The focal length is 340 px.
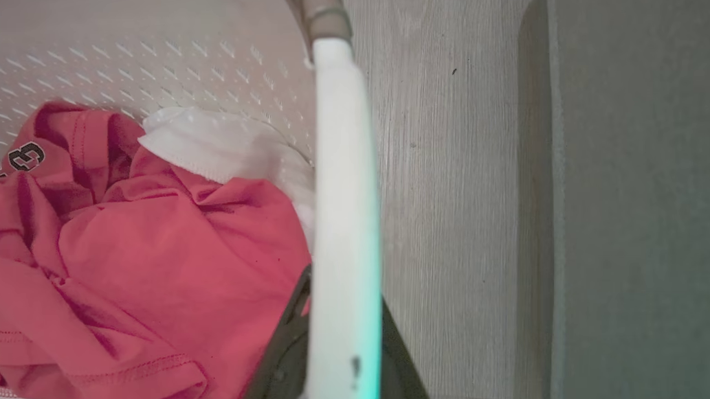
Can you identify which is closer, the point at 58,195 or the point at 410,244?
the point at 58,195

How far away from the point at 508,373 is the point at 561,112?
254mm

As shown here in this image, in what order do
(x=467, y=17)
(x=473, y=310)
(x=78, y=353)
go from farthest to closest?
(x=467, y=17) → (x=473, y=310) → (x=78, y=353)

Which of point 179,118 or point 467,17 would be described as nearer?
point 179,118

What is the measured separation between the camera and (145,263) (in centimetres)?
15.4

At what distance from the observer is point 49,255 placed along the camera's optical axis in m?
0.154

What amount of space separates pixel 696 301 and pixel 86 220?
26.8 centimetres

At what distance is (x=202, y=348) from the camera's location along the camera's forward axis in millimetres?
155

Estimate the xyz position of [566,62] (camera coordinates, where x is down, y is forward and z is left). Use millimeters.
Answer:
(-86, 221, -131)

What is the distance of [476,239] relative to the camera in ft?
1.205

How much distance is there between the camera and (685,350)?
0.131 meters

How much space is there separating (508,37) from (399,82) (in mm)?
138

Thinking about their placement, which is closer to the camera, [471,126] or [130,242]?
[130,242]

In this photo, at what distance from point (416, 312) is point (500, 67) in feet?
0.968

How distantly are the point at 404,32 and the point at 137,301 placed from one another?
0.409 m

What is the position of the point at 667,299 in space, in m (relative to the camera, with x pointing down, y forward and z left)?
(0.041, 0.142, -0.128)

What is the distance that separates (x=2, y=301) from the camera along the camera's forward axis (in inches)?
5.30

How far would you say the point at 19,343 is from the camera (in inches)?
5.73

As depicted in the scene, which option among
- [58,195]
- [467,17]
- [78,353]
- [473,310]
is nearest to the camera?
[78,353]

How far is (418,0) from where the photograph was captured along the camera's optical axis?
0.438 m

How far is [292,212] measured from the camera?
0.570 feet

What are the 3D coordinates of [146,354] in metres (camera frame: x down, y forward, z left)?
(0.071, 0.144, 0.095)

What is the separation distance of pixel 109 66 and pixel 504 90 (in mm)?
382
